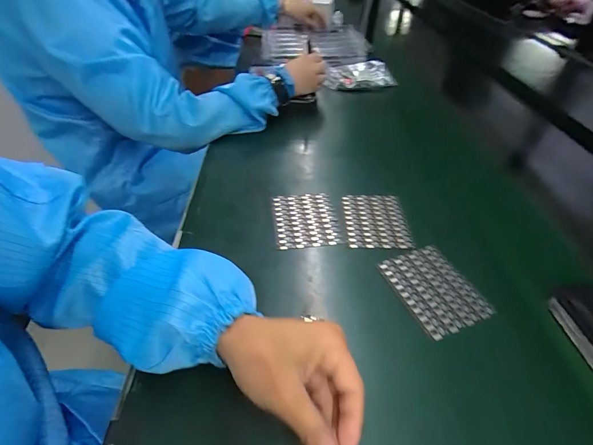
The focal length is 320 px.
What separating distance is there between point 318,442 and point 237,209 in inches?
12.21

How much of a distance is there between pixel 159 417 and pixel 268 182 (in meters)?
0.332

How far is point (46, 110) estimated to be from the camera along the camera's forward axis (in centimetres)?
63.7

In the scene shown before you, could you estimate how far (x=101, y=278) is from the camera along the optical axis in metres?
0.273

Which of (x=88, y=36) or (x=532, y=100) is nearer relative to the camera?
(x=88, y=36)

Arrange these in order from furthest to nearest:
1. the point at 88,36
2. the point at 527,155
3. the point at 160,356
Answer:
the point at 527,155 > the point at 88,36 > the point at 160,356

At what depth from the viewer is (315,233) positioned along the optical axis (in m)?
0.405

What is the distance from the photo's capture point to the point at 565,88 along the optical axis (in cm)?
111.2

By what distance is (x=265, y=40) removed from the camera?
1.016m

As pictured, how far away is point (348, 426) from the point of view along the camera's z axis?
0.209 m

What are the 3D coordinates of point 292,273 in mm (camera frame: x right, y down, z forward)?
(-5, 56, 361)

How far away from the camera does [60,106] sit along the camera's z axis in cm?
62.7

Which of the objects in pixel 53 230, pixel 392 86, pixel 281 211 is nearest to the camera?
pixel 53 230

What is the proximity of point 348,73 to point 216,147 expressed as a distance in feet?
1.408

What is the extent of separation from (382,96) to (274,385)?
73.9 cm

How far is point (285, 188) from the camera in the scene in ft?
1.578

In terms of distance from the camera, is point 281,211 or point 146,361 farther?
point 281,211

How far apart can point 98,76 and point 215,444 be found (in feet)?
1.745

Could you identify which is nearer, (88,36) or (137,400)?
(137,400)

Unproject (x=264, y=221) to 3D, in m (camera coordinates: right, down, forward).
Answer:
(-0.042, -0.001, 0.430)

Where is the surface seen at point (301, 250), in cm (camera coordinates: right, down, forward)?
(0.6, 3.3, 38.7)

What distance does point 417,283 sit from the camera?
1.160 ft

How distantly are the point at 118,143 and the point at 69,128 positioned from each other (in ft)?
0.293
